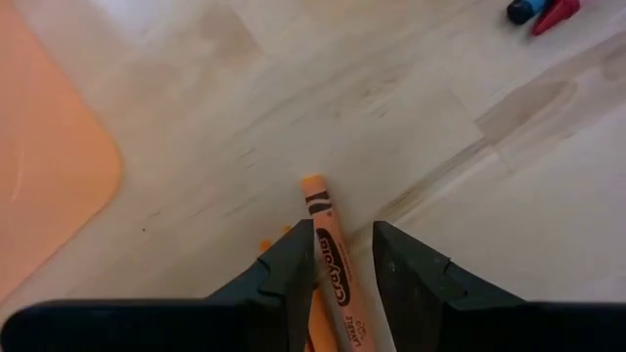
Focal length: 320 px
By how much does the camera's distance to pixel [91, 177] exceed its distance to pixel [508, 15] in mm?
28mm

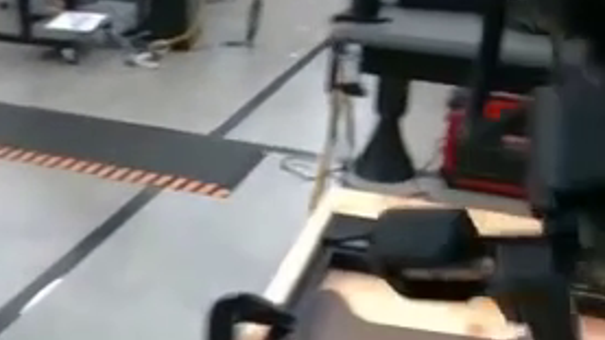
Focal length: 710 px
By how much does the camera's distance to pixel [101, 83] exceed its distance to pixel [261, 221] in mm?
1287mm

